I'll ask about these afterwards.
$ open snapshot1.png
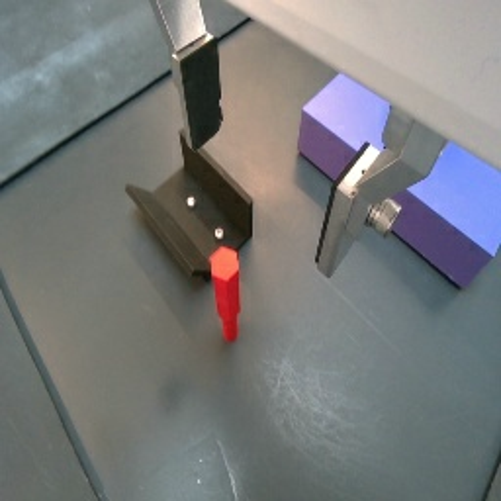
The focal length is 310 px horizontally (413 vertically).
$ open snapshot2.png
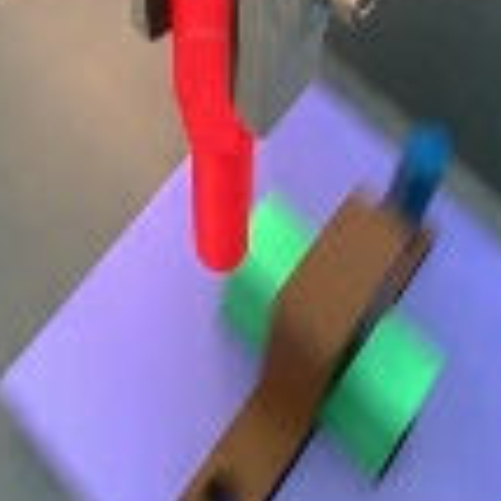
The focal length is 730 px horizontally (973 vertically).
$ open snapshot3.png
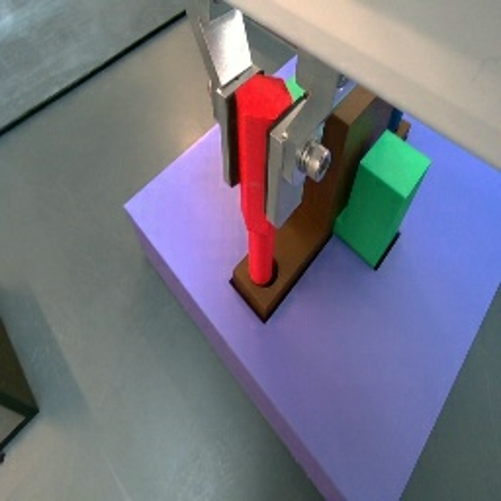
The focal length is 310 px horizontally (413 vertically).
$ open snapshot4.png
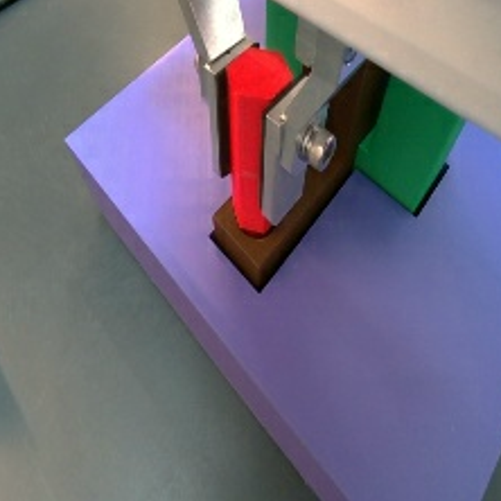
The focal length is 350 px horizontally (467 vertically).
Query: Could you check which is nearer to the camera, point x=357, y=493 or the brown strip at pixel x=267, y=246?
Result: Point x=357, y=493 is closest.
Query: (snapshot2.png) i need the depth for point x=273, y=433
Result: Approximately 0.358 m.
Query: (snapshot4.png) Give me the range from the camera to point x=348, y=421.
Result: 0.136 m.
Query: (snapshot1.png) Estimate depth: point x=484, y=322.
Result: The depth is 0.309 m.
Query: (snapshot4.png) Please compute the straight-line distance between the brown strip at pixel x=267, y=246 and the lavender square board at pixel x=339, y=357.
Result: It comes to 0.046 m.
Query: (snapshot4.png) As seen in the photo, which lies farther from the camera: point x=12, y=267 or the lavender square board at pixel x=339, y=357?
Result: I think point x=12, y=267.
